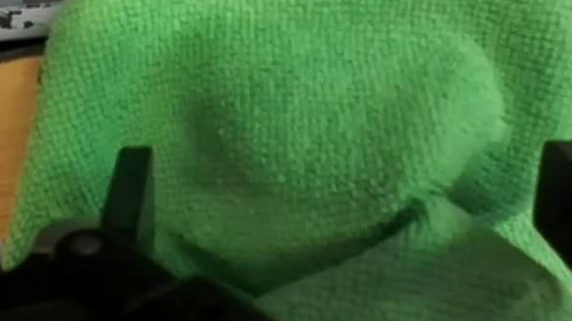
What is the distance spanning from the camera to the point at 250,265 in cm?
17.7

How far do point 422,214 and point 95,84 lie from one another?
83 millimetres

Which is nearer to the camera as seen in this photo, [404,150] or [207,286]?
[207,286]

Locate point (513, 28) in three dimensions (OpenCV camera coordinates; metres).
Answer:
(0.053, -0.031, 0.168)

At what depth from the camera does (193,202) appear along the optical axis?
0.583ft

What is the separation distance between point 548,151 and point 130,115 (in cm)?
9.7

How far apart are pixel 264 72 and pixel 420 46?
3.7 cm

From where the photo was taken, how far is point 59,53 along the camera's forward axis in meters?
0.166

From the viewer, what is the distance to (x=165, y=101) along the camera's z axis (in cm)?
17.4

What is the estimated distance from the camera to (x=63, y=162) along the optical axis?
16.8cm

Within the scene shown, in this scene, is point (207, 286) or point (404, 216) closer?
point (207, 286)

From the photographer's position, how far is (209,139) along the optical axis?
17.3 cm

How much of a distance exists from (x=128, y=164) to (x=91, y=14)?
44 mm

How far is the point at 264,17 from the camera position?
0.169 meters

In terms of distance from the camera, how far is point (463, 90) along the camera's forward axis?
0.167 meters

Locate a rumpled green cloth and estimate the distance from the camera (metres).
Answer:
(287, 72), 0.167 metres

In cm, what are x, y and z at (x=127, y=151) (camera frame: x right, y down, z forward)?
(-3.3, -0.2, 14.8)
